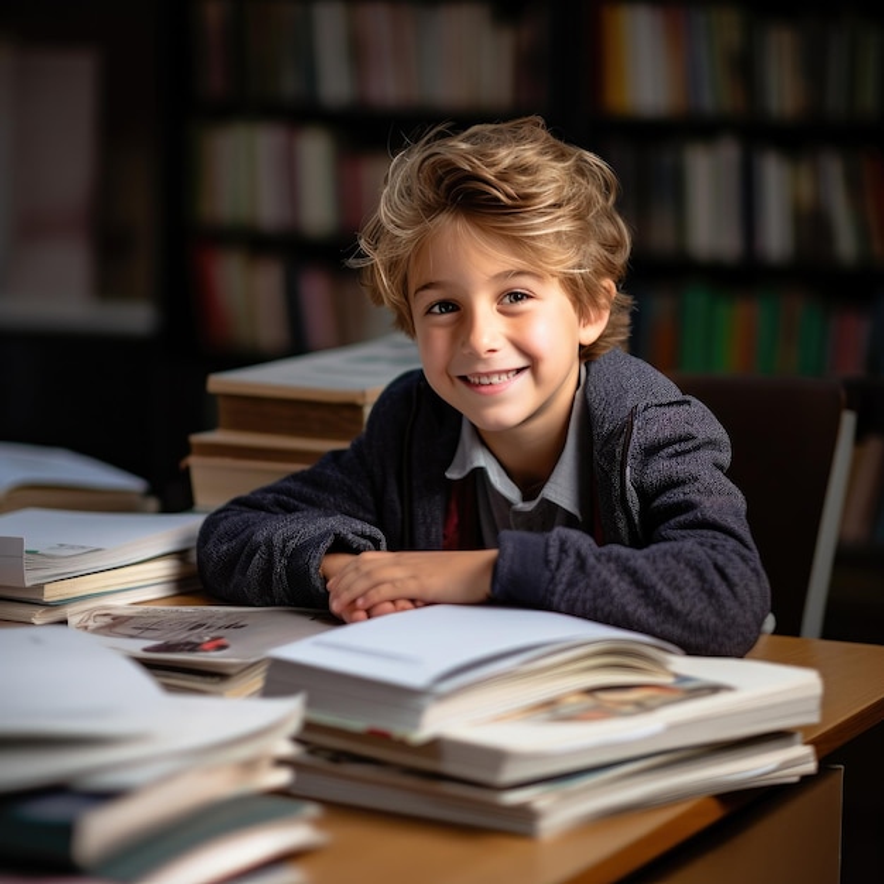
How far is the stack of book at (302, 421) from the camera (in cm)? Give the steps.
Edges: (187, 461), (418, 355)
True size ≈ 20.3 cm
Apparent size = √((418 − 187)² + (461 − 355)²) = 254 px
Focal length ≈ 3040 px
Distance from the camera = focal length × true size ÷ apparent size = 3040 × 20.3 ÷ 254 = 243.0 cm
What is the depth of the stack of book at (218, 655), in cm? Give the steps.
Edges: (67, 621), (334, 627)
True size ≈ 17.5 cm
Apparent size = √((334 − 67)² + (627 − 621)²) = 267 px
Distance from the camera = focal length × true size ÷ apparent size = 3040 × 17.5 ÷ 267 = 199.3 cm
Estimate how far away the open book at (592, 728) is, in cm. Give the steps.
Edges: (360, 755), (811, 670)
True size ≈ 26.9 cm
Apparent size = √((811 − 360)² + (755 − 670)²) = 459 px
Distance from the camera = focal length × true size ÷ apparent size = 3040 × 26.9 ÷ 459 = 178.2 cm
